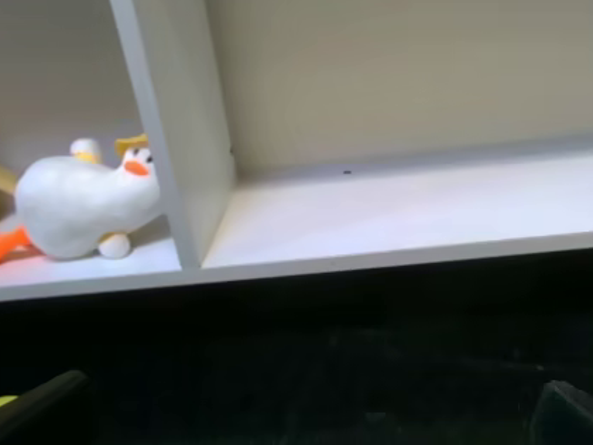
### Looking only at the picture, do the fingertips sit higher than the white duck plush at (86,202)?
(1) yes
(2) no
(2) no

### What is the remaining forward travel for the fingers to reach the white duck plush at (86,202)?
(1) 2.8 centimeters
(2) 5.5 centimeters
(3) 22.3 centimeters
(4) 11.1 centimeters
(3) 22.3 centimeters

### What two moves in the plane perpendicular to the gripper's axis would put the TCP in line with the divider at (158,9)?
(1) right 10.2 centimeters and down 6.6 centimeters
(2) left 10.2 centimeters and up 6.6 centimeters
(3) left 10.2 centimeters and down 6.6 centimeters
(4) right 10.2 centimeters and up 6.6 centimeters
(2) left 10.2 centimeters and up 6.6 centimeters

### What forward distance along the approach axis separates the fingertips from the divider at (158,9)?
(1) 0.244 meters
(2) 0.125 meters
(1) 0.244 meters

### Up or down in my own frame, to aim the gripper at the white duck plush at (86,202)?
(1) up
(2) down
(2) down

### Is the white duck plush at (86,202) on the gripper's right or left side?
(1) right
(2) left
(2) left

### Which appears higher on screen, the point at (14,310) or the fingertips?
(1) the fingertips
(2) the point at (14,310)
(2) the point at (14,310)

